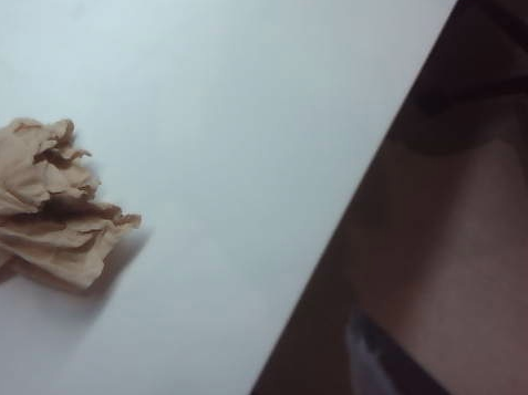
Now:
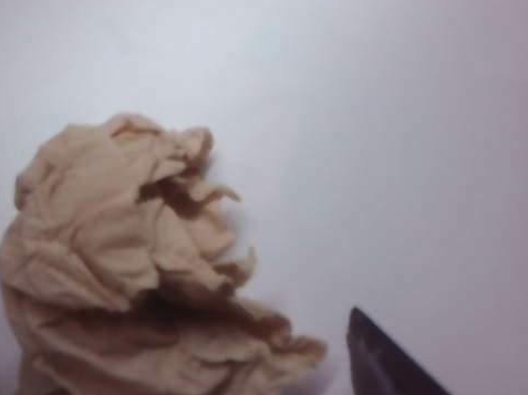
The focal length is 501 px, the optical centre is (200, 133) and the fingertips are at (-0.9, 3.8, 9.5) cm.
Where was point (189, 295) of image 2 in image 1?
[66, 202]
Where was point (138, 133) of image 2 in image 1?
[28, 128]
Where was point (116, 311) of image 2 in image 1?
[31, 212]
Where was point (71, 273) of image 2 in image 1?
[6, 199]
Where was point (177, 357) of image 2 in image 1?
[66, 232]
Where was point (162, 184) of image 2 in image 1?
[46, 153]
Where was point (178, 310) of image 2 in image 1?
[64, 213]
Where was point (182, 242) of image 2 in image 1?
[60, 179]
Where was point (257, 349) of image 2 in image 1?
[105, 222]
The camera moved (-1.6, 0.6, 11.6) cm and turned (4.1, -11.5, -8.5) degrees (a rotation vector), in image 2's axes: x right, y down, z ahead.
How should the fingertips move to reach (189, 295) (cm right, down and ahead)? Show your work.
Same point in image 1: (66, 202)
Lens distortion: small
Without the rotation = (66, 202) rotated by (-4.1, 11.5, 8.5) degrees = (157, 223)
Disparity in y = 223 - 295 = -72 px
Pixels from centre = 223 - 133 = 90 px
Depth = (focal length * move down - pixels from centre * move ahead) / disparity = (501 * 0.6 - 90 * 11.6) / (-72) = (300.6 - 1044) / (-72) = -743.4 / (-72) = 10.3 cm
Right of the camera = (x - centre x) * depth / focal length = (189 - 200) * 10.3 / 501 = -0.2 cm
Down from the camera = (y - centre y) * depth / focal length = (295 - 133) * 10.3 / 501 = 3.3 cm
Offset = (right, down, depth) - fingertips = (-0.2, 3.3, 10.3) - (-0.9, 3.8, 9.5) = (0.7, -0.5, 0.8) cm
Would the fingertips close on that exact spot? maybe
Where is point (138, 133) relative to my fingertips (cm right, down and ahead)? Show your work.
Same point in image 1: (28, 128)
Lens distortion: small
Without the rotation = (28, 128) rotated by (-4.1, 11.5, 8.5) degrees = (134, 146)
Disparity in y = 146 - 133 = 13 px
Pixels from centre = 146 - 133 = 13 px
Depth = (focal length * move down - pixels from centre * move ahead) / disparity = (501 * 0.6 - 13 * 11.6) / 13 = (300.6 - 150.8) / 13 = 149.8 / 13 = 11.5 cm
Right of the camera = (x - centre x) * depth / focal length = (138 - 200) * 11.5 / 501 = -1.4 cm
Down from the camera = (y - centre y) * depth / focal length = (133 - 133) * 11.5 / 501 = 0.0 cm
Offset = (right, down, depth) - fingertips = (-1.4, 0.0, 11.5) - (-0.9, 3.8, 9.5) = (-0.5, -3.8, 2.0) cm
Would the fingertips close on that exact spot? no
